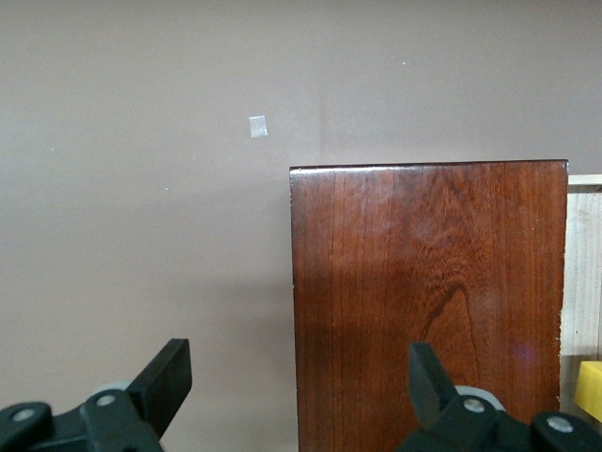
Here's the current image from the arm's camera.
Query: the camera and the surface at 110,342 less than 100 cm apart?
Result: Yes
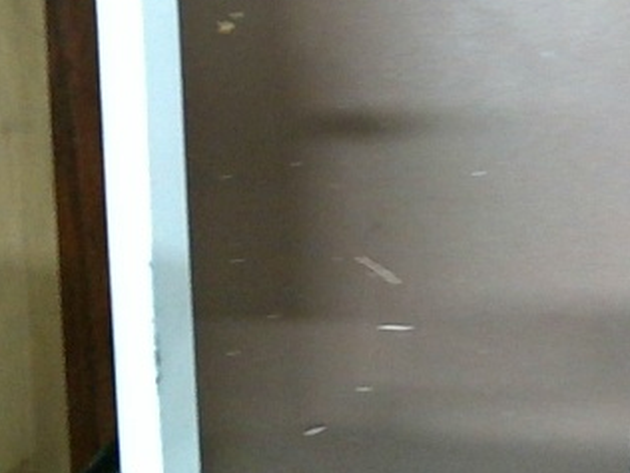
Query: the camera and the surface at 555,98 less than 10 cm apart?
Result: No
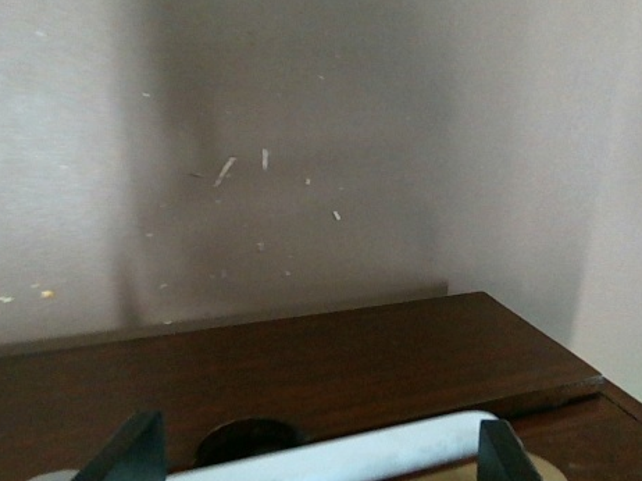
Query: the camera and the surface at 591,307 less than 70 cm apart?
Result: Yes
